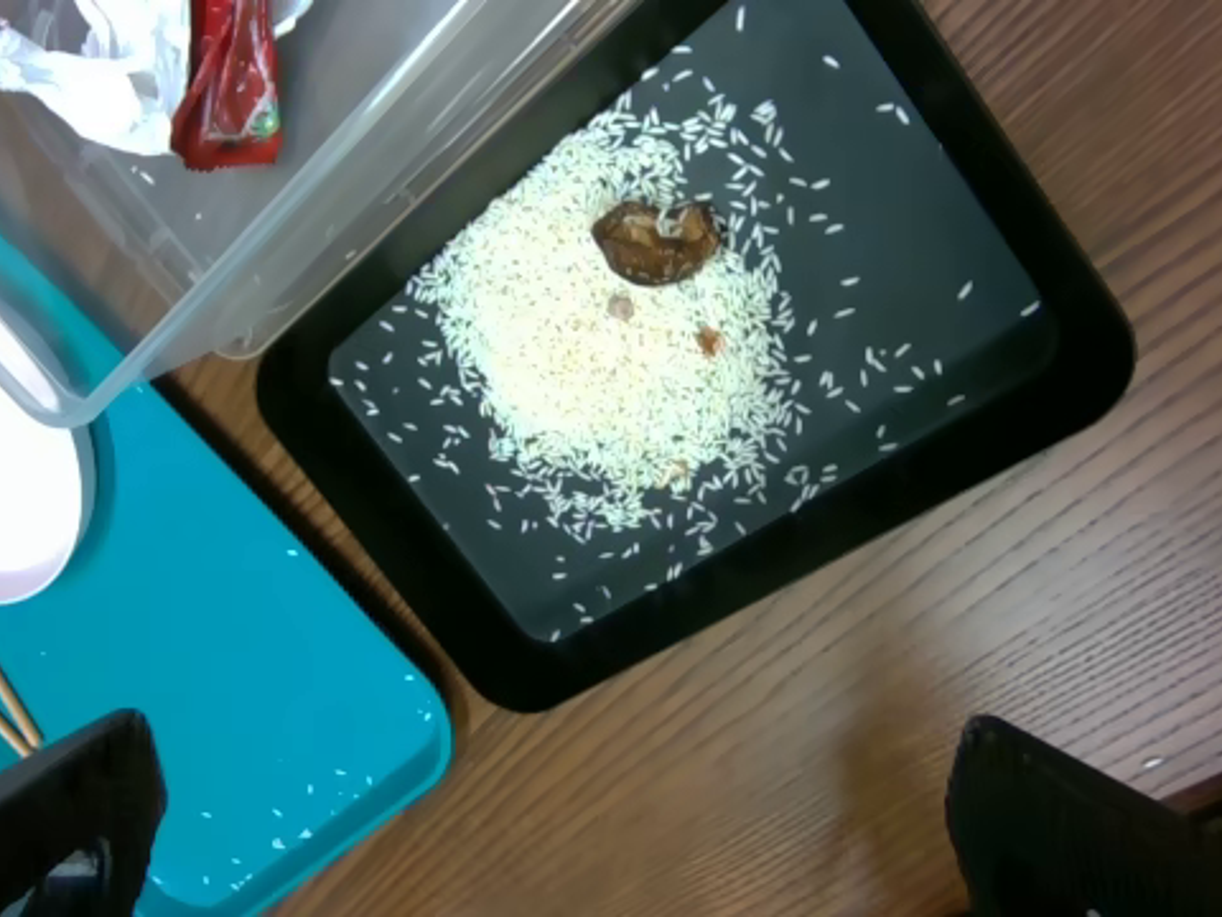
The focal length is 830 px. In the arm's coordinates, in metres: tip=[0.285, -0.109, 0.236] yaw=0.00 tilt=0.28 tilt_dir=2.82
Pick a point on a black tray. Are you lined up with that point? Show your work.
Black tray: at (1017, 383)
Going straight down, the gripper lands at: (720, 343)
Error right in the picture ≈ 0.104 m
Error up in the picture ≈ -0.007 m
Picture right, in the arm's axes = (cos(yaw), sin(yaw)) = (cos(0.00), sin(0.00)) = (1.000, 0.000)
Picture up, in the arm's axes = (-sin(yaw), cos(yaw)) = (0.000, 1.000)
Move = error right × picture right + error up × picture up = 0.104 × (1.000, 0.000) + (-0.007) × (0.000, 1.000) = (0.104, -0.007) m
Goal = tip + move = (0.285, -0.109) + (0.104, -0.007) = (0.389, -0.116) m
Length of the move = √(0.104² + (-0.007)²) = 0.104 m
Lined up (within 0.02 m)? 0.104 ≥ 0.02, so no
